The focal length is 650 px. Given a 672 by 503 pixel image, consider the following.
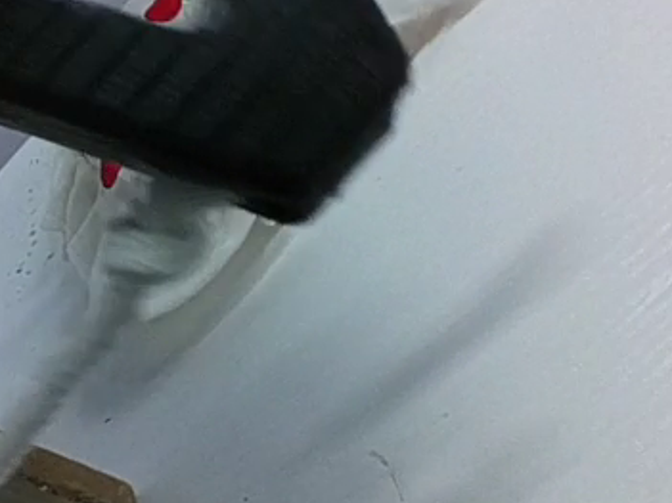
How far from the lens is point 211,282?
230mm

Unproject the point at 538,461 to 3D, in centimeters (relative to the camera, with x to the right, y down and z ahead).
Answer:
(4.6, 4.6, 13.5)

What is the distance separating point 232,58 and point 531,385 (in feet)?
0.39

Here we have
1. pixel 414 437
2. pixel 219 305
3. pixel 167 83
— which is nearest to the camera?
pixel 167 83

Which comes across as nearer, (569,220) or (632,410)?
(632,410)

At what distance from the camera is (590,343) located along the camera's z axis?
14.2 centimetres

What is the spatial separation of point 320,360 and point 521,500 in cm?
7.3

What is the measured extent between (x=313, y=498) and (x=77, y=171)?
0.20m

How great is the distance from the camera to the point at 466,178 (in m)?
0.19

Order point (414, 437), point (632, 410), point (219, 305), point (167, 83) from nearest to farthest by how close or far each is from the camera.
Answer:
point (167, 83), point (632, 410), point (414, 437), point (219, 305)

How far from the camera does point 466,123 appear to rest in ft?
0.66

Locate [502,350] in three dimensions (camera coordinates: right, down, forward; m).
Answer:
(0.041, 0.024, 0.154)

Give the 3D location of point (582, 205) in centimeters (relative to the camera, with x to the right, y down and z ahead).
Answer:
(6.4, -1.2, 16.0)

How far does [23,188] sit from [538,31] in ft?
1.14

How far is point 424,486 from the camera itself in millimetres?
147

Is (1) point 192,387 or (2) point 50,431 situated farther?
(2) point 50,431

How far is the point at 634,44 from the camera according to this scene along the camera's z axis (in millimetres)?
174

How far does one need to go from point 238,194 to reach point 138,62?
13mm

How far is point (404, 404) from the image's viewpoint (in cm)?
16.2

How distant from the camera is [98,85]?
0.153ft

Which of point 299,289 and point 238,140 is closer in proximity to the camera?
point 238,140

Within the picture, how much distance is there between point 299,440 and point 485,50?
139mm

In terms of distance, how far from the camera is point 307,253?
0.21 meters
